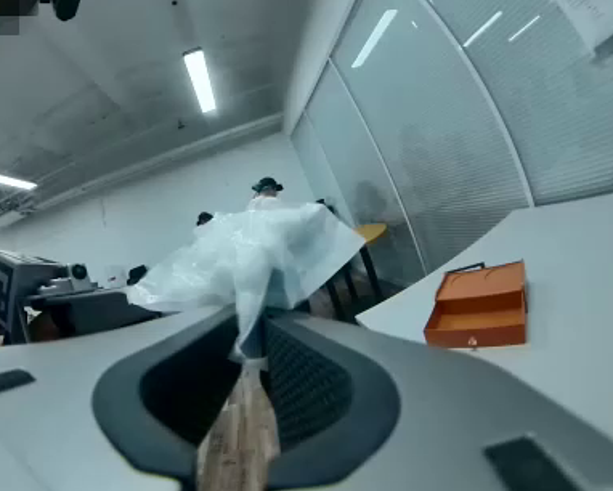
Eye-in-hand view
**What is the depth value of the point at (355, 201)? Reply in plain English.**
2.88 meters from the camera.

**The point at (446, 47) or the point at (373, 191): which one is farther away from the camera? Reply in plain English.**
The point at (373, 191) is deeper.

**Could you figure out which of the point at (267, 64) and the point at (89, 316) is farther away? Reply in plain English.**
I'd go with the point at (267, 64).

